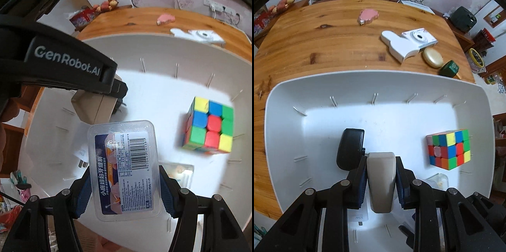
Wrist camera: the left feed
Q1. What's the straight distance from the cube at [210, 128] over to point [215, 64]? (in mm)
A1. 94

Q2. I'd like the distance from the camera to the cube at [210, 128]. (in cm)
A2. 10.0

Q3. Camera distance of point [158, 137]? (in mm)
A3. 164

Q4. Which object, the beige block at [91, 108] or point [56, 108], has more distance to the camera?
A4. point [56, 108]

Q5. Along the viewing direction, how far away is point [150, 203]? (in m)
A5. 0.080

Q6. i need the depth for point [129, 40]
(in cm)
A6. 14.1

